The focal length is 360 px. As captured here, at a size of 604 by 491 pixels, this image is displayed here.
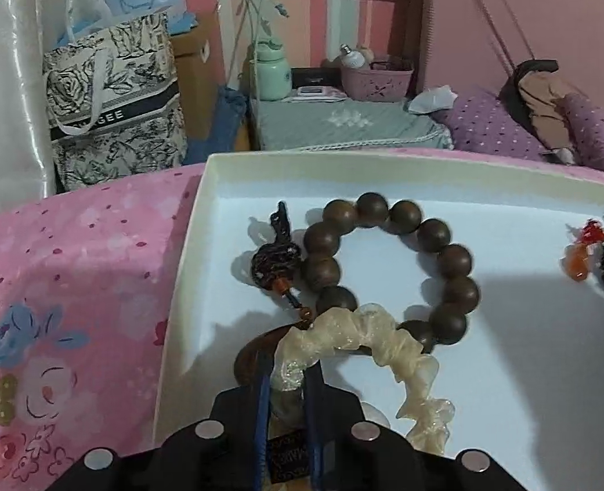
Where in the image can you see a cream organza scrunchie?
[379,351]

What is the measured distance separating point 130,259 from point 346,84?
89.7cm

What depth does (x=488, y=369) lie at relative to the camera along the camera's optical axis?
5.92 inches

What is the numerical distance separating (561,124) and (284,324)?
1008 mm

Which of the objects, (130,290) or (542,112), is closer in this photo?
(130,290)

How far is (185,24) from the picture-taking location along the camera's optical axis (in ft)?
2.089

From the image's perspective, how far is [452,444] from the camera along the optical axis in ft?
0.422

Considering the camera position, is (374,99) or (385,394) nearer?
(385,394)

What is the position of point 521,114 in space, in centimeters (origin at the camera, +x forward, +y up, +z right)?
(82.6, 38.0, 61.7)

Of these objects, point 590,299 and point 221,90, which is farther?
point 221,90

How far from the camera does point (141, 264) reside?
18.2 cm

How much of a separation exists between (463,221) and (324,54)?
89.8 cm

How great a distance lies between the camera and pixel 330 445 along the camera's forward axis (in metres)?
0.071

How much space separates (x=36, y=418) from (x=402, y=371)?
166 millimetres

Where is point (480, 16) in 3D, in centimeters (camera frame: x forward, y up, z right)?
(73.1, 62.3, 48.2)

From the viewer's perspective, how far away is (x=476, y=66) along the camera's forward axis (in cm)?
83.4

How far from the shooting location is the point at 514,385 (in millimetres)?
144

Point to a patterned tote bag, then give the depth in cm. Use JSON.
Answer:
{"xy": [112, 102], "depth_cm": 50.5}

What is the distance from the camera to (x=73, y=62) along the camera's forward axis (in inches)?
17.30
